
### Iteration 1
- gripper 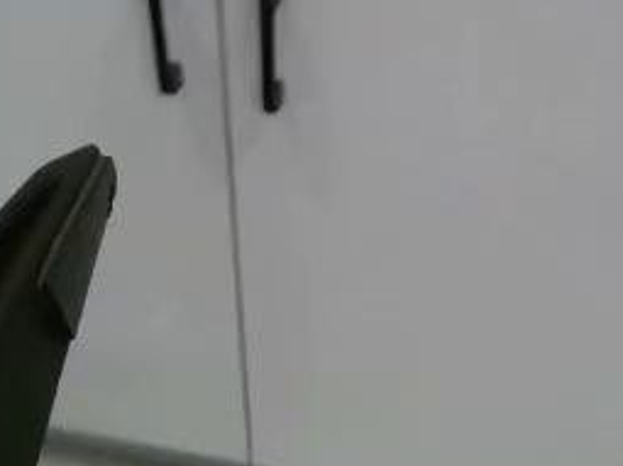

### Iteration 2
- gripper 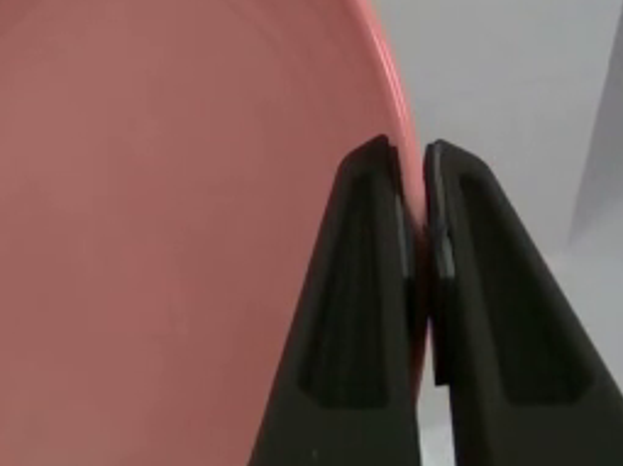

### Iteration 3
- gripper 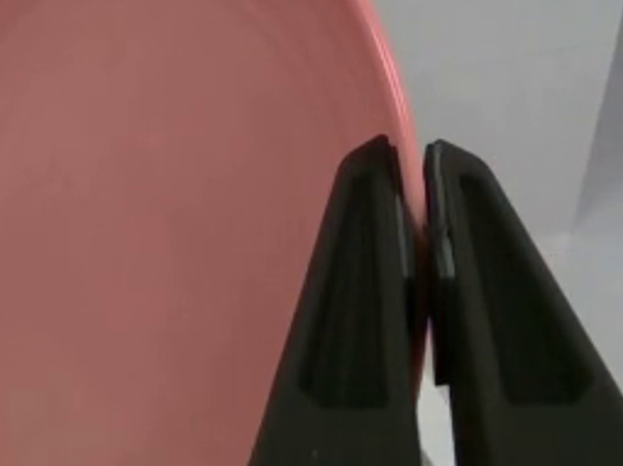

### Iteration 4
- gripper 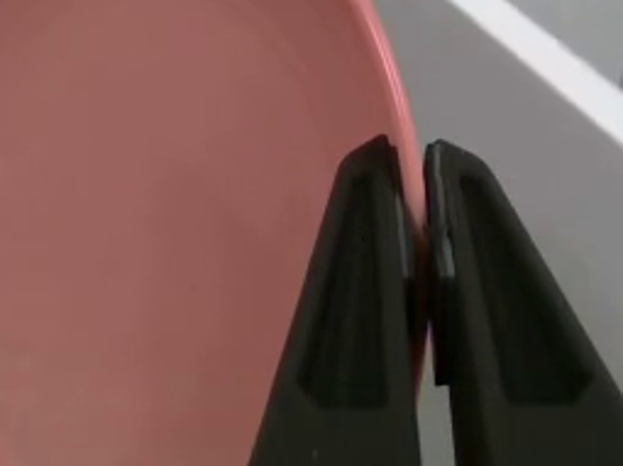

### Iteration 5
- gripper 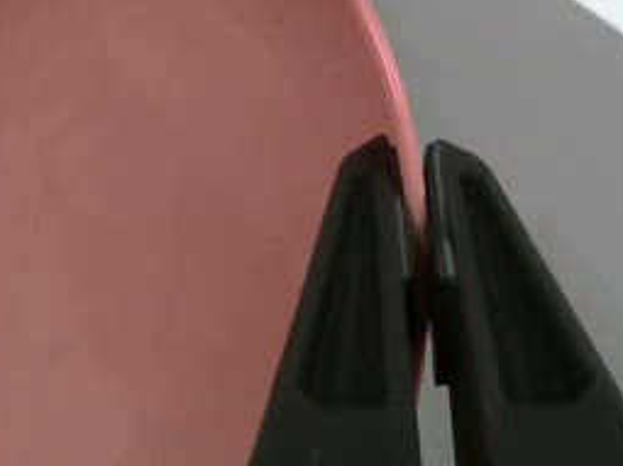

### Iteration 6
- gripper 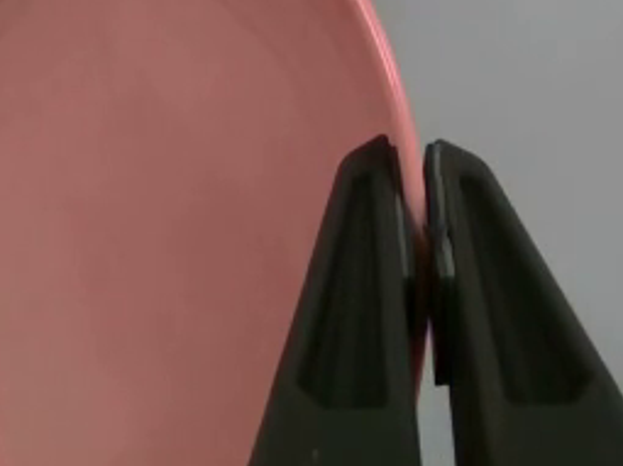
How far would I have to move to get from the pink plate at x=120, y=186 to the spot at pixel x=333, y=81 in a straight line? 0.059 meters.
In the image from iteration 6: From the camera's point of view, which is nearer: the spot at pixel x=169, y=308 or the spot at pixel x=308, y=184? The spot at pixel x=308, y=184.
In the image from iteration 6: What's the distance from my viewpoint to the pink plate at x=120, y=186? 0.170 meters.
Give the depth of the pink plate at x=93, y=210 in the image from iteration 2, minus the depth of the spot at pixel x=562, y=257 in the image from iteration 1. -0.458 meters.
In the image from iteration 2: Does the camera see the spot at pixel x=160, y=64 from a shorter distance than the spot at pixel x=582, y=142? Yes.
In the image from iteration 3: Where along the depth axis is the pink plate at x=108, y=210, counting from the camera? 0.170 meters.
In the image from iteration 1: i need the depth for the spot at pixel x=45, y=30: 0.607 meters.
